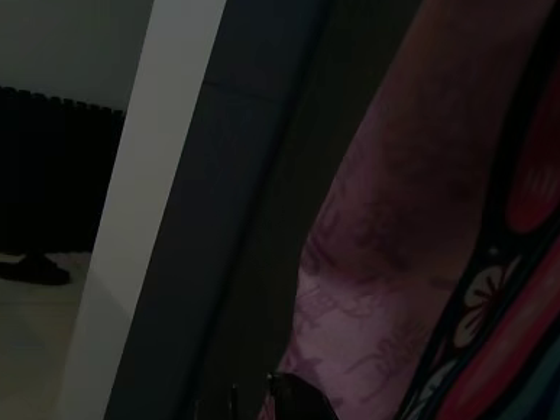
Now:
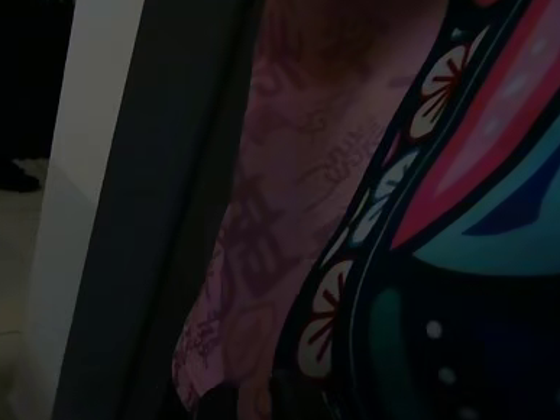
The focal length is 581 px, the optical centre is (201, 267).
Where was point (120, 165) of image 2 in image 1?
[155, 282]
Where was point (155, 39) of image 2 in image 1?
[193, 173]
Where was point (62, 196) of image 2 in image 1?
[98, 305]
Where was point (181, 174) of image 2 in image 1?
[212, 290]
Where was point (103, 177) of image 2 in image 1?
[139, 293]
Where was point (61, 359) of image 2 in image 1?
out of view
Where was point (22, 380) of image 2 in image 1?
out of view
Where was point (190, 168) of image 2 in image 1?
[220, 284]
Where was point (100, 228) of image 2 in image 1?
[133, 339]
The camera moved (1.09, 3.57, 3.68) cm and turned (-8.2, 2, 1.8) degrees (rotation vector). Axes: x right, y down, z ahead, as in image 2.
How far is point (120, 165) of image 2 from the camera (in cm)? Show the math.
In image 1: (155, 282)
Lens distortion: small
With the camera's turn undone = (155, 282) rotated by (8.2, -2, -1.8) degrees = (133, 200)
Disparity in y = 200 - 165 = 35 px
Pixels from centre = 200 - 267 = -67 px
Depth = (focal length * move down - pixels from centre * move ahead) / disparity = (581 * 3.57 - (-67) * 3.68) / 35 = (2074.17 - (-246.56)) / 35 = 2320.73 / 35 = 66.3 cm
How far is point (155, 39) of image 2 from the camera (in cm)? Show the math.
In image 1: (193, 173)
Lens distortion: small
With the camera's turn undone = (193, 173) rotated by (8.2, -2, -1.8) degrees = (168, 86)
Disparity in y = 86 - 39 = 47 px
Pixels from centre = 86 - 267 = -181 px
Depth = (focal length * move down - pixels from centre * move ahead) / disparity = (581 * 3.57 - (-181) * 3.68) / 47 = (2074.17 - (-666.08)) / 47 = 2740.25 / 47 = 58.3 cm
